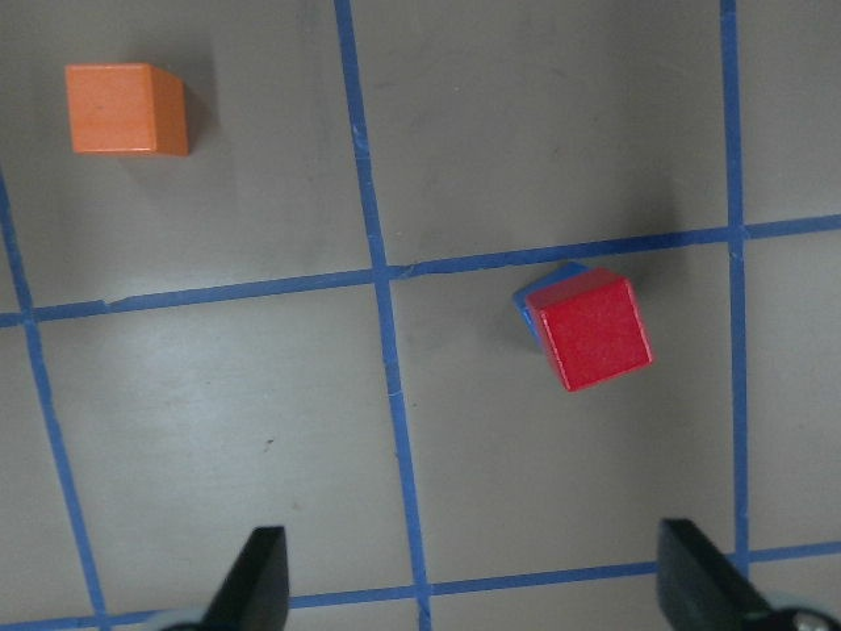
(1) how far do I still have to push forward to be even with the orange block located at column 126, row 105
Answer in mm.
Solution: approx. 203 millimeters
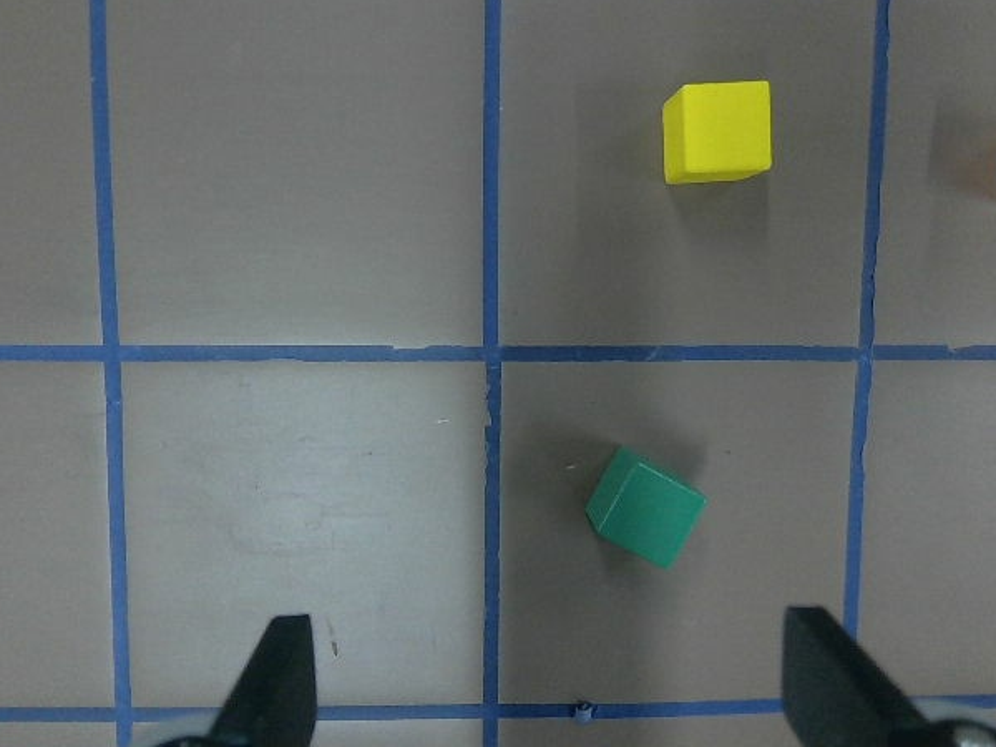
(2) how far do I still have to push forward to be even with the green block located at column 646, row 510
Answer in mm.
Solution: approx. 285 millimeters
